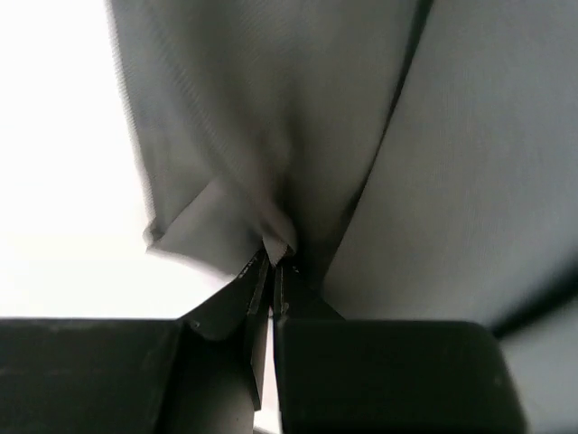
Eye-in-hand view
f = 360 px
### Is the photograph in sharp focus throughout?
No, much of the image is blurred, particularly the material in the upper part of the frame.

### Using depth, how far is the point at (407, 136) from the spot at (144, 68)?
9.3 cm

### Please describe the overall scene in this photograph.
The photograph is a close view of a gripper whose two jaws extend from the bottom edge and meet near the centre. Their tips are at a fold of soft, fabric-like material that fills much of the upper and right parts of the frame. A bright, plain background is visible on the left.

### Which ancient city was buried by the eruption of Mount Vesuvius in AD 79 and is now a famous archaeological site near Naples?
The city was Pompeii.

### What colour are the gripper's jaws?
The gripper's jaws are black.

